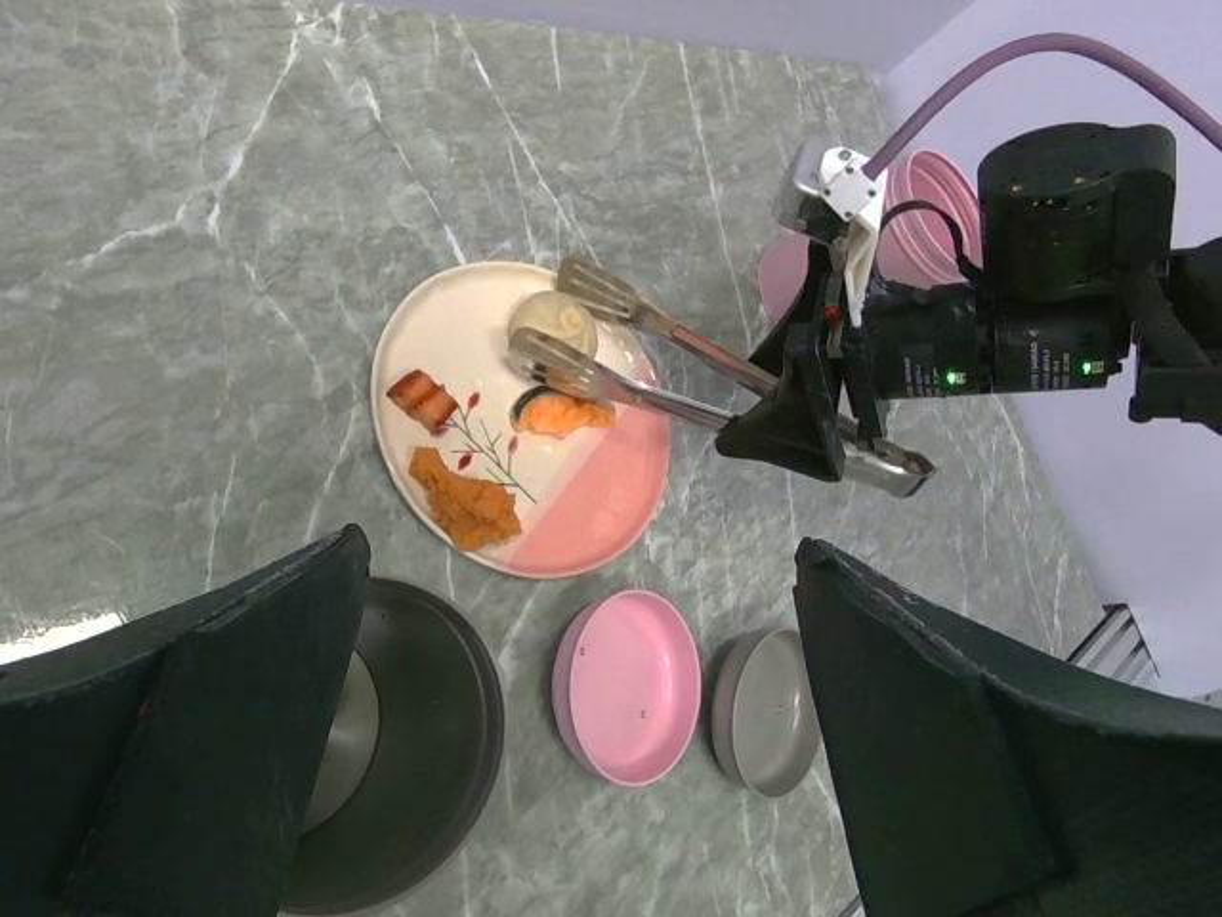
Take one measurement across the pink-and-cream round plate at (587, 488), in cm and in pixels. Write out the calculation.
Actual size ≈ 20.5 cm
Edges: (409, 295), (611, 559)
Apparent size = √((611 − 409)² + (559 − 295)²) = 332 px
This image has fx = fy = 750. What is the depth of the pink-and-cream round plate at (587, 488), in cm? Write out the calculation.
Depth = focal length × actual size ÷ apparent size = 750 × 20.5 ÷ 332 = 46.3 cm
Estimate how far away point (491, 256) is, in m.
0.506
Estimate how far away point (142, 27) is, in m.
0.415
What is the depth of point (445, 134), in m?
0.513
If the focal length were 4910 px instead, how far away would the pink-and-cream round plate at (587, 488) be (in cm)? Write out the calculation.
Depth = focal length × actual size ÷ apparent size = 4910 × 20.5 ÷ 332 = 303.2 cm
